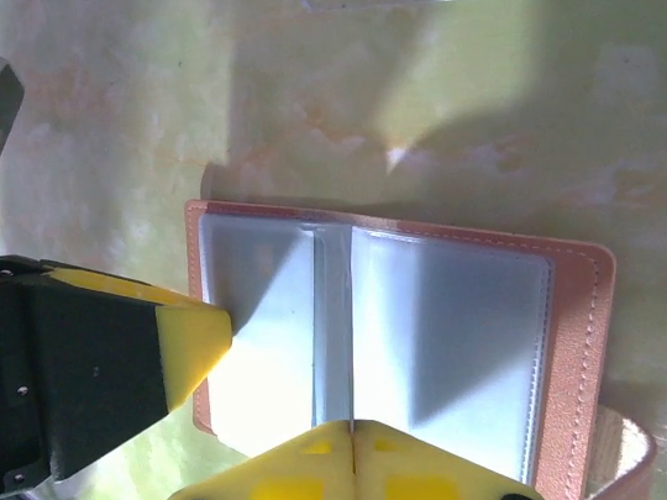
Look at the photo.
Q1. Which has the larger depth value, pixel x=47, y=325 or pixel x=666, y=145?
A1. pixel x=47, y=325

Q2. How far off is pixel x=47, y=325 from pixel x=588, y=411?
A2. approx. 145 mm

Q3. Who is nearer to the camera, pixel x=269, y=410 or pixel x=588, y=411?
A3. pixel x=588, y=411

Q4. does pixel x=587, y=208 sit closer to the lens than pixel x=142, y=219 does
(yes/no)
A4. yes

Q5. Report the point-to-point distance between pixel x=142, y=219 and pixel x=269, y=410.
A5. approx. 112 mm

Q6. What's the depth to pixel x=468, y=291?
A6. approx. 128 mm

